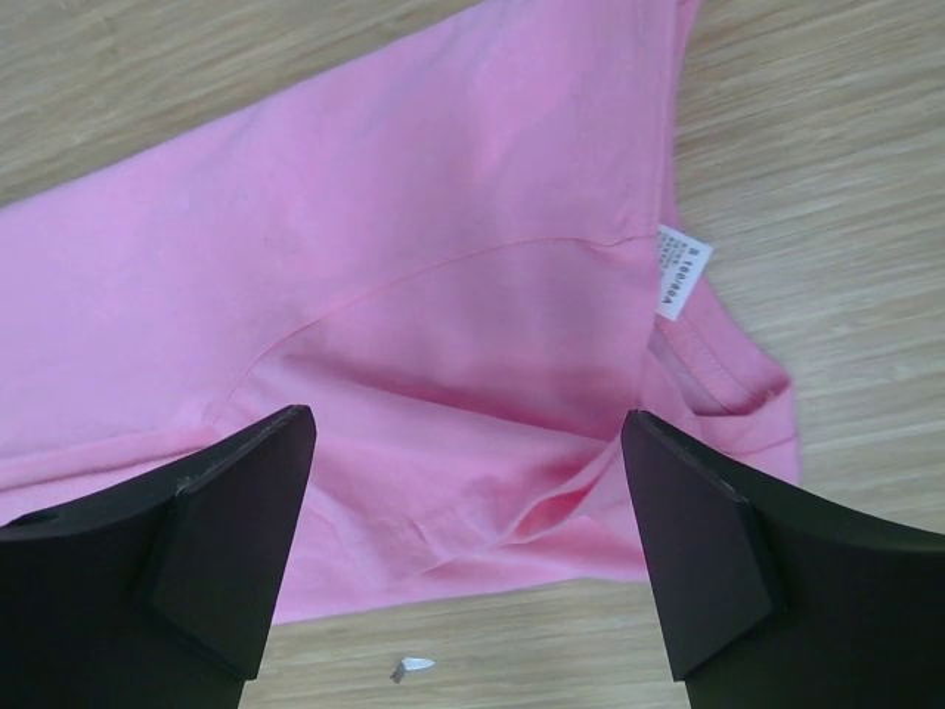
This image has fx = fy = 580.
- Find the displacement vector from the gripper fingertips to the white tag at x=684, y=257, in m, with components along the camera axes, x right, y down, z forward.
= 0.082, -0.054, 0.067
